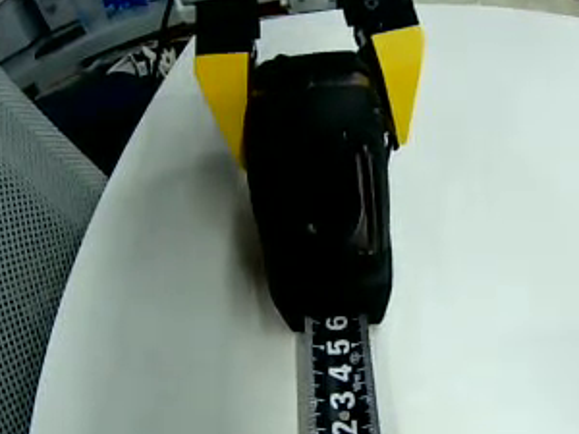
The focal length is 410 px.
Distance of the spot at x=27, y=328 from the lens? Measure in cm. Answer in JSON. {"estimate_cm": 19.0}
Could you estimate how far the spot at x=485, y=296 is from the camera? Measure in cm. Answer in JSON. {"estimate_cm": 15.1}
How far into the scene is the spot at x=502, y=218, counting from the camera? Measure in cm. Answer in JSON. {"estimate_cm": 17.9}
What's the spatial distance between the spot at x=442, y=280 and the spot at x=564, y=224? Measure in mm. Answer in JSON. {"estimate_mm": 76}
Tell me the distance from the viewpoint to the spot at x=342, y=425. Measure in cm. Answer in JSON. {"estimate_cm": 11.7}
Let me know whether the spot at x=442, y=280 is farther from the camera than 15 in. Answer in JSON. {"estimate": false}
